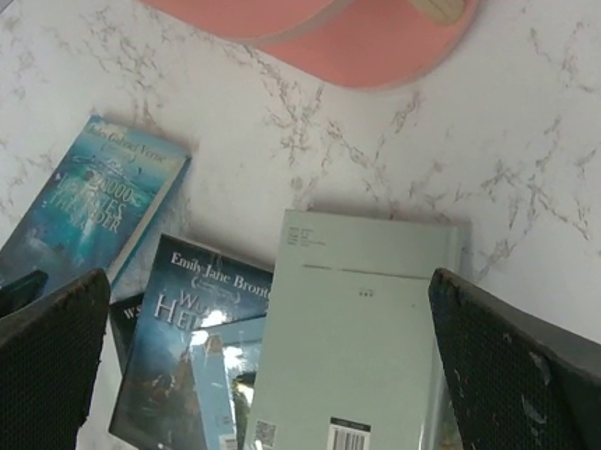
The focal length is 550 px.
<question>Would the teal book at (90,215) be too wide to fit between fingers spread 40 cm apart? (Y/N)</question>
<answer>N.</answer>
<question>From the camera's view, compared with the dark blue book at (199,288), is the teal book at (90,215) right or left?</question>
<answer>Left.</answer>
<question>To get to the dark blue book at (199,288), must the grey book at (348,404) move right or left in the picture?</question>
<answer>Left.</answer>
<question>which way does the dark blue book at (199,288) move in the image to get to the grey book at (348,404), up or down?</question>
<answer>Down.</answer>
<question>If someone slid the teal book at (90,215) over to the dark blue book at (199,288), would it travel up or down in the frame?</question>
<answer>Down.</answer>
